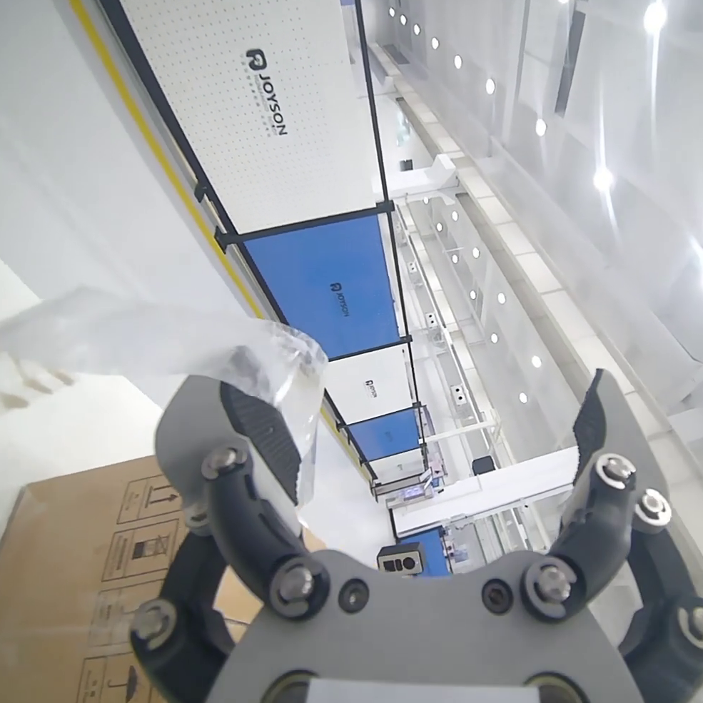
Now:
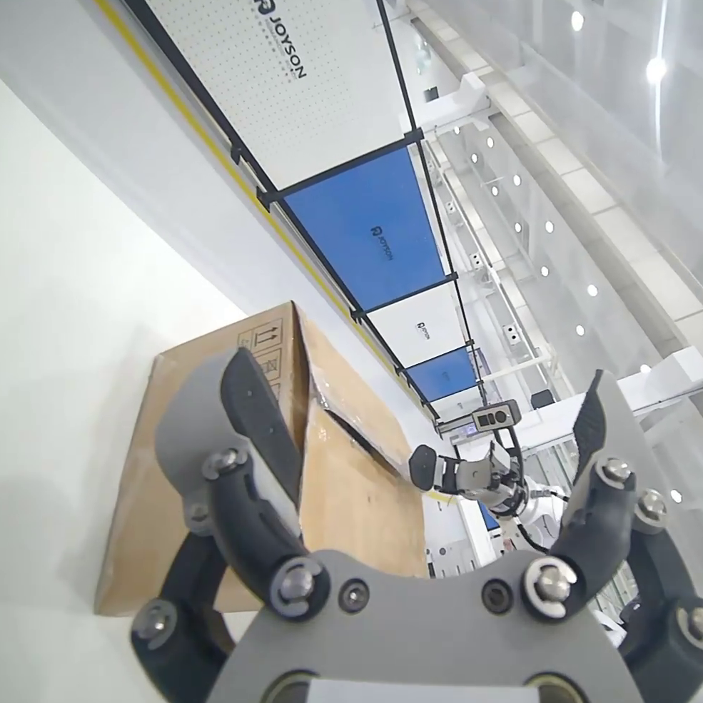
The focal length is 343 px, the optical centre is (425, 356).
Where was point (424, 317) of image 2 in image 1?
[373, 375]
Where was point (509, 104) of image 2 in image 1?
[475, 187]
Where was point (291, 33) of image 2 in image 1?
[278, 93]
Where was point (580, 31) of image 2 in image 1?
[543, 136]
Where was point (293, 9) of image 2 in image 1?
[284, 71]
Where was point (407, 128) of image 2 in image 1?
[379, 198]
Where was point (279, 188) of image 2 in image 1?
[240, 232]
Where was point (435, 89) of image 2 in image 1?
[409, 161]
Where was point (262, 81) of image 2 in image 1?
[240, 130]
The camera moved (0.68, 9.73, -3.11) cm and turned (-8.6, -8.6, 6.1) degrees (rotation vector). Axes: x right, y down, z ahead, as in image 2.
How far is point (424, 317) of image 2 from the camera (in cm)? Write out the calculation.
Same point in image 1: (373, 375)
Lens distortion: small
Without the rotation = (373, 375) rotated by (8.6, 8.6, -6.1) degrees = (424, 326)
Parallax in y = 326 − 317 = 9 px, too small to triangulate
Estimated depth ≈ 383.7 cm
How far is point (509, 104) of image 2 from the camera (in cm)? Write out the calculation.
Same point in image 1: (475, 187)
Lens distortion: too large to triangulate
Estimated depth ≈ 639.7 cm
